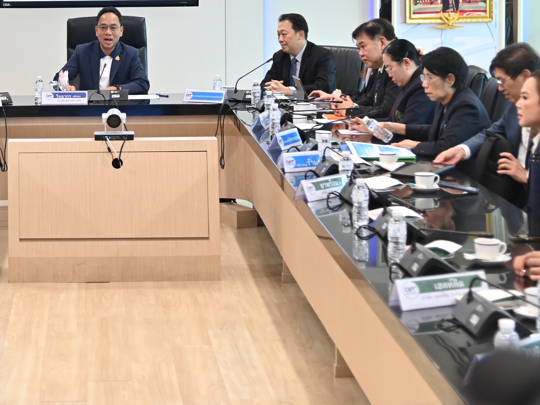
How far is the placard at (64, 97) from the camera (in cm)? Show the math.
Edge pixels: (41, 98), (87, 97)
Physical span ≈ 29.0 cm
Apparent span = √((87 - 41)² + (98 - 97)²) = 46 px
Focal length ≈ 1630 px
Distance from the camera = focal length · physical span / apparent span = 1630 · 29.0 / 46 = 1027.6 cm
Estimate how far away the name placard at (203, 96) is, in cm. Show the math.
Edge pixels: (184, 95), (225, 97)
Physical span ≈ 25.6 cm
Apparent span = √((225 - 184)² + (97 - 95)²) = 41 px
Distance from the camera = focal length · physical span / apparent span = 1630 · 25.6 / 41 = 1017.8 cm
